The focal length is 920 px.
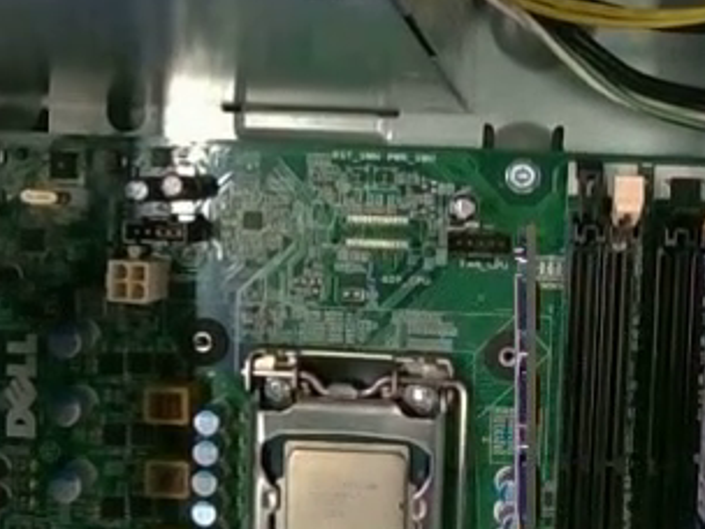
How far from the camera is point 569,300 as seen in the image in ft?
0.692

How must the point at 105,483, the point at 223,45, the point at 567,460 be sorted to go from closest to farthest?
the point at 223,45
the point at 567,460
the point at 105,483

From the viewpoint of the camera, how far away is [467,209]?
0.210 metres

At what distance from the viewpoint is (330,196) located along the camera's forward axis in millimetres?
225

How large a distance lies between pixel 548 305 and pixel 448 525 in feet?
0.192

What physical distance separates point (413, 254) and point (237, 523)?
0.079 metres

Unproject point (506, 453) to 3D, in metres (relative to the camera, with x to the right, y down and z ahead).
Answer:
(0.037, 0.045, 0.221)

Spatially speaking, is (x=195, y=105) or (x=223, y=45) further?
(x=195, y=105)

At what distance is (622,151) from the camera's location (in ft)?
0.714

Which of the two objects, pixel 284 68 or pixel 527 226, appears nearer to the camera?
pixel 284 68

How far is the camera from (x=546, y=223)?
0.215m

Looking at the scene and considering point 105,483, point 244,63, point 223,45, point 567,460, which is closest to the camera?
point 223,45

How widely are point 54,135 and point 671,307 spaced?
0.507 feet

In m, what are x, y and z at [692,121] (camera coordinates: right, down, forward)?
(0.079, -0.033, 0.207)

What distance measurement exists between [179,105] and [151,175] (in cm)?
1.8

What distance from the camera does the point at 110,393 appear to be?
237 mm

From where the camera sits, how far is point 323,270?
22.6cm

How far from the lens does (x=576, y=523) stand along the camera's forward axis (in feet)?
0.700

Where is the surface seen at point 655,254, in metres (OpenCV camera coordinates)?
(0.069, -0.002, 0.205)

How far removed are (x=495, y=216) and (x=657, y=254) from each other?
0.039m

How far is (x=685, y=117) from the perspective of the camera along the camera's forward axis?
0.680 ft

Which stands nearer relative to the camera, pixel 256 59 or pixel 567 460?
pixel 256 59

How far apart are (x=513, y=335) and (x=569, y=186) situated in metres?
0.037
